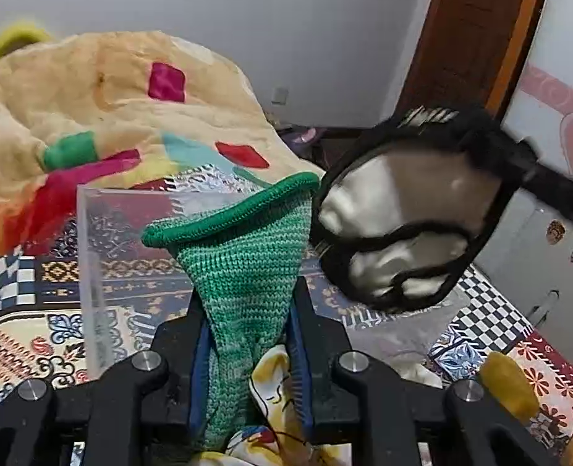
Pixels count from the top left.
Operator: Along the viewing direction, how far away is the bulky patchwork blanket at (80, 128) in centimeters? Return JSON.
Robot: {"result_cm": 58.6}
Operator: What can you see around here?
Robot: There is a green knitted item, a clear plastic bin, a colourful patchwork blanket, patterned bedding, something yellow, a blurry black and white object and a dark brown wooden panel.
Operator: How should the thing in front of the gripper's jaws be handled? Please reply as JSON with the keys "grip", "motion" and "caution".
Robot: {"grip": "gentle pinch on a thick fold", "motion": "lift slowly and lower it without tugging", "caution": "avoid snagging or stretching the knit"}
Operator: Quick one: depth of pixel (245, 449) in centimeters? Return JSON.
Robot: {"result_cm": 9.7}
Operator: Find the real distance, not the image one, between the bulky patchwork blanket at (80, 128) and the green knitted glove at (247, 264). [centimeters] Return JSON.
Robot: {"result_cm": 62.2}
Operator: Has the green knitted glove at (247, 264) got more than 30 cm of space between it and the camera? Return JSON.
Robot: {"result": false}
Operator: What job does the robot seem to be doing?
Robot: It seems to be moving soft items into or out of a clear bin on a bed.
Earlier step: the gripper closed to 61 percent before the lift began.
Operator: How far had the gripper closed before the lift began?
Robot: The gripper had closed to 61 percent.
